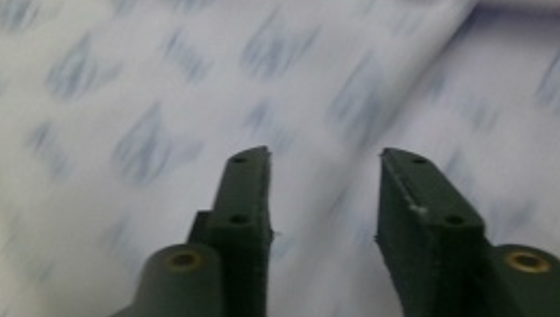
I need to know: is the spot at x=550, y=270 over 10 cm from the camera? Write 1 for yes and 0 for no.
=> 0
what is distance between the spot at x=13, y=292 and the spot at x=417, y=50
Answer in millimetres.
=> 168 mm
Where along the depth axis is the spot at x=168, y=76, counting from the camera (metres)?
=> 0.19 m
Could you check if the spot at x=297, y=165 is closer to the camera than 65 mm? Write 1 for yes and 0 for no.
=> 0
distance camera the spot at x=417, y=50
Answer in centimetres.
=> 17 cm
